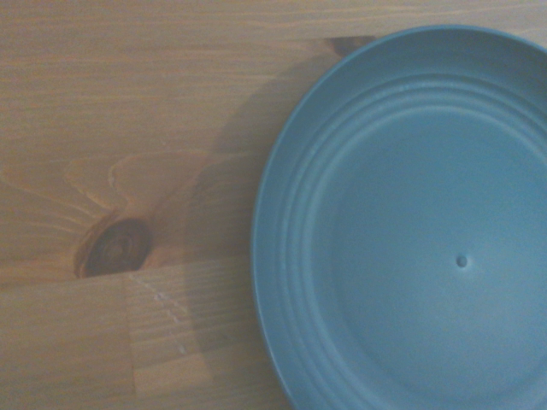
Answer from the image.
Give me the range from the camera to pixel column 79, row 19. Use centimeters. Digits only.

21.8

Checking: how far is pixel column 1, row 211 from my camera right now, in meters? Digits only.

0.198

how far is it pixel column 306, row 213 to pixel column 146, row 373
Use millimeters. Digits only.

88

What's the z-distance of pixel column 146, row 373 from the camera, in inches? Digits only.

7.8

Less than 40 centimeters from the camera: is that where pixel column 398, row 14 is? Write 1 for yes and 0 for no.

1

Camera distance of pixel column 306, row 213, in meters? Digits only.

0.213

